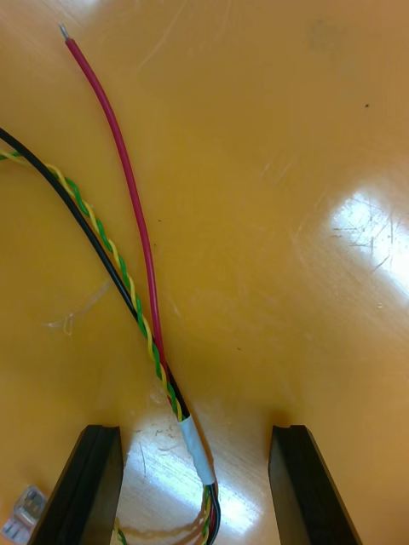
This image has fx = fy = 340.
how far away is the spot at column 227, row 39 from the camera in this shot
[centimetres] Approximately 7.8 cm
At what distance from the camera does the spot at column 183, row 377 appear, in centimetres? Approximately 9.9 cm
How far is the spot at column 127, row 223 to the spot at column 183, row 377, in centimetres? Approximately 4.7 cm
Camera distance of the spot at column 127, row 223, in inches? Approximately 3.4 in
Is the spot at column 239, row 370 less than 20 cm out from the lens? Yes
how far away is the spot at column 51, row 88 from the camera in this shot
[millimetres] Approximately 79 mm
